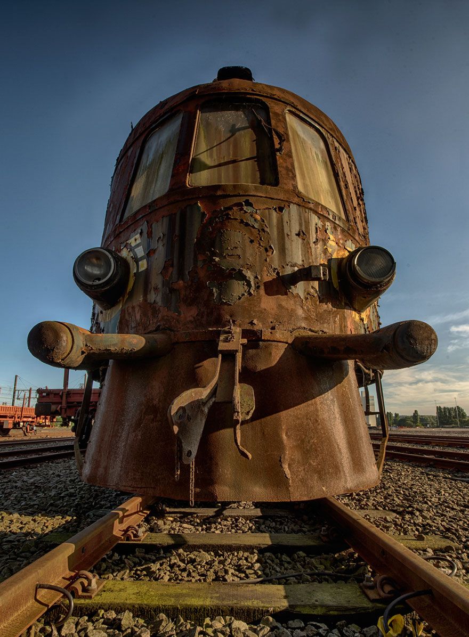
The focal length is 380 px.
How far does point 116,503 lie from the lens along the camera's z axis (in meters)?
3.35

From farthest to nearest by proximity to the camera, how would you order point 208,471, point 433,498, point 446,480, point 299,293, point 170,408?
point 446,480, point 433,498, point 299,293, point 208,471, point 170,408

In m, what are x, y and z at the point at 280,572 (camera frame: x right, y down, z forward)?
(0.23, 1.26, 1.90)

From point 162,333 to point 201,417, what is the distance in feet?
2.83

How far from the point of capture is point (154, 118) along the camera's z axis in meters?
3.83

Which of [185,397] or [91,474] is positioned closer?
[185,397]

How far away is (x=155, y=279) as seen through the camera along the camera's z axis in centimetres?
300

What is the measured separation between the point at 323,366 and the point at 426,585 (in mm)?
1494

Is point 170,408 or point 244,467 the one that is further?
point 244,467

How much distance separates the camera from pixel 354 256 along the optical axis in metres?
2.99

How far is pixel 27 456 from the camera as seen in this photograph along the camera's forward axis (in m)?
7.71

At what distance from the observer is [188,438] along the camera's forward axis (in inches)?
79.0

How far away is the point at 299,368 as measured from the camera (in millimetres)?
2643

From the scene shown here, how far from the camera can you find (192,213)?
2.97m

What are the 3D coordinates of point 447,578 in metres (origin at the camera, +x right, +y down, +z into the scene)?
(0.79, 0.97, 1.43)

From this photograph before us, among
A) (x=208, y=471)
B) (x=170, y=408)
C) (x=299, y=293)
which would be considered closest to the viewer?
(x=170, y=408)

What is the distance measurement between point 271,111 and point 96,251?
6.53ft

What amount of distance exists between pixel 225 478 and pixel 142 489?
0.55 meters

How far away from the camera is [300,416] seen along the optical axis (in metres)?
2.52

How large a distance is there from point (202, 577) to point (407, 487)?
3190 millimetres

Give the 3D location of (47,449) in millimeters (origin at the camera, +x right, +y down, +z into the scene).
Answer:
(-4293, 3011, 8781)

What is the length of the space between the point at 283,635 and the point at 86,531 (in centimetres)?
108

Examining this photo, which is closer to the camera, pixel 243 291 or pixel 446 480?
pixel 243 291
